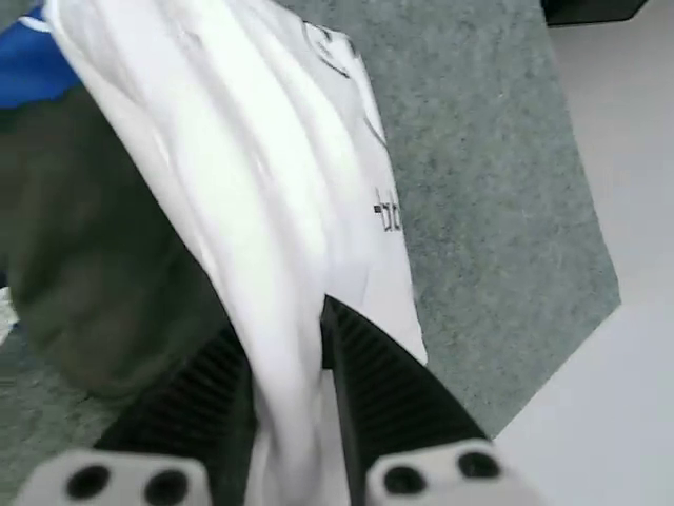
In terms of depth, which comes first from the camera: the spot at pixel (221, 381) or the spot at pixel (138, 274)?
=> the spot at pixel (221, 381)
How much farther from the viewer is the spot at pixel (15, 202) than the spot at pixel (173, 383)? [inches]
=> 3.8 inches
Nearer to camera: the spot at pixel (419, 434), or the spot at pixel (640, 210)?
=> the spot at pixel (419, 434)
Is distance camera to the spot at pixel (533, 81) smaller than 30 inches? (yes/no)
=> yes
